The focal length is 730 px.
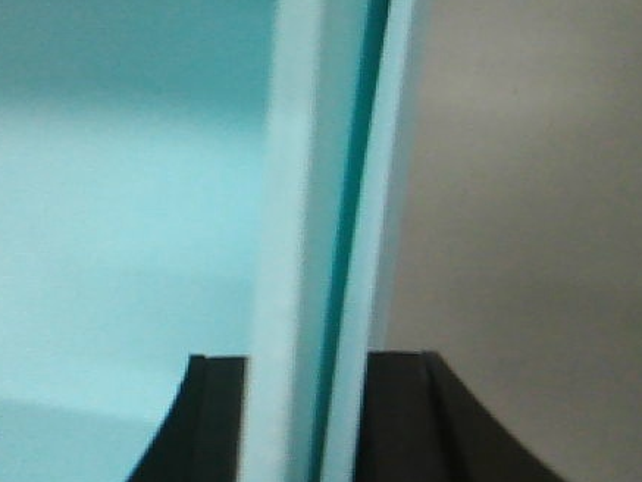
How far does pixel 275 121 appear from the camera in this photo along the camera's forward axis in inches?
3.29

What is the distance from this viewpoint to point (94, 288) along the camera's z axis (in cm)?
21.2

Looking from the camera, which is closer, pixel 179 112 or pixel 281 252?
pixel 281 252

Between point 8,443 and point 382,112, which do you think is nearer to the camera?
point 382,112

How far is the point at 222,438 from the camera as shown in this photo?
3.48 inches

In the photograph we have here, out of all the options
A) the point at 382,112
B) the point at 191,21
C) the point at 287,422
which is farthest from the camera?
the point at 191,21

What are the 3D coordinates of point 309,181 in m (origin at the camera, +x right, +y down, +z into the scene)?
(-0.001, -0.007, 0.086)

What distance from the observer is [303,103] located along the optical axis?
8.3 centimetres

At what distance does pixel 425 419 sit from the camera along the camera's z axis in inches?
3.74

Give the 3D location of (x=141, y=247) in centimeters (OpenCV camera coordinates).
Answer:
(-5.2, 0.2, 21.0)

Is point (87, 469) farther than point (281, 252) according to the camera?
Yes

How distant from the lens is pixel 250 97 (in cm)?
21.2

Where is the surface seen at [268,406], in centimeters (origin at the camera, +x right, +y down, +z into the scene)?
(-0.6, 1.9, 8.3)

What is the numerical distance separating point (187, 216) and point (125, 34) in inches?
2.17

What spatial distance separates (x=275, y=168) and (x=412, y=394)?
0.037 meters

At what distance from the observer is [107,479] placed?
0.749 feet

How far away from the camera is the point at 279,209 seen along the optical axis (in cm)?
8.6

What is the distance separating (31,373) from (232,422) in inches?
5.85

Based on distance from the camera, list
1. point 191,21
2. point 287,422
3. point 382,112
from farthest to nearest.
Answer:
1. point 191,21
2. point 382,112
3. point 287,422

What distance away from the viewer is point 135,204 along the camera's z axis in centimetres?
21.1

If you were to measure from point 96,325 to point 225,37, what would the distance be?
0.093 metres

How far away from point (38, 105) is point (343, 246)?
0.445ft
